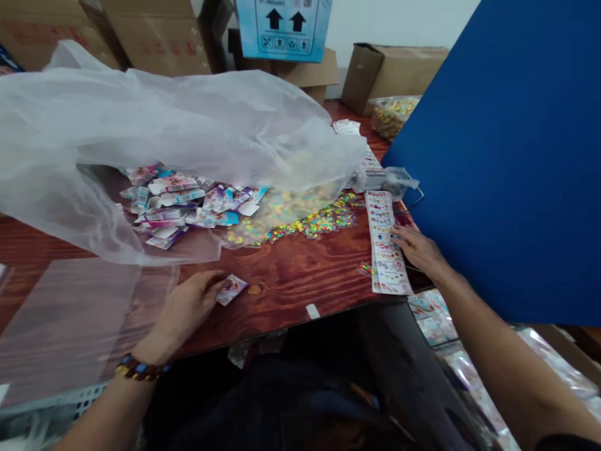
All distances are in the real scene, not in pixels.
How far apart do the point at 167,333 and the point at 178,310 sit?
0.033 m

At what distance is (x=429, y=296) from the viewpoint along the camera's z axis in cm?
45.1

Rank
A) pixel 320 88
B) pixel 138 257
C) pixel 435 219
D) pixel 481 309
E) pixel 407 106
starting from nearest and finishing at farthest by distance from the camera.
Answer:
pixel 481 309, pixel 138 257, pixel 435 219, pixel 407 106, pixel 320 88

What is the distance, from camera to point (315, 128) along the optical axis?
0.496 metres

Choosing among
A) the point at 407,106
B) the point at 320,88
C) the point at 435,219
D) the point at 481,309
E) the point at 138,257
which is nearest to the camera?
the point at 481,309

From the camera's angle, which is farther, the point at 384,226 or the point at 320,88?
the point at 320,88

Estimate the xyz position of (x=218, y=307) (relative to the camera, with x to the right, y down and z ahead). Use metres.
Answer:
(-0.144, 0.192, 0.349)

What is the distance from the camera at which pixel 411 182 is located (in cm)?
48.9

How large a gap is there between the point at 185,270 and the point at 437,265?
46.7 centimetres

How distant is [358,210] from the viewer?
52.7 centimetres

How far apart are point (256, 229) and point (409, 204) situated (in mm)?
409

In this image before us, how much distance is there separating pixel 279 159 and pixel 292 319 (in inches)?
16.05

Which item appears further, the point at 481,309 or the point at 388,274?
the point at 388,274

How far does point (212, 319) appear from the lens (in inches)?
13.28

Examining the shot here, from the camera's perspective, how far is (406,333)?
0.406 m

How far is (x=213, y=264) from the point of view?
1.318ft

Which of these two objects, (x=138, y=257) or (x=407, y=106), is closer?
(x=138, y=257)

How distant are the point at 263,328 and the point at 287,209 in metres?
0.301

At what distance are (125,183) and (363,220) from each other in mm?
609

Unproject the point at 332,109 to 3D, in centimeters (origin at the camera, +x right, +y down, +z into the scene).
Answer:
(17.2, -82.1, 104.1)

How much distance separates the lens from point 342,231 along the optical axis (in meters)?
0.476

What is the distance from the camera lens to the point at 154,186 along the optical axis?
38.9cm

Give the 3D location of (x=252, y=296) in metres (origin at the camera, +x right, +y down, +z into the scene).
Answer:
(-0.088, 0.174, 0.368)
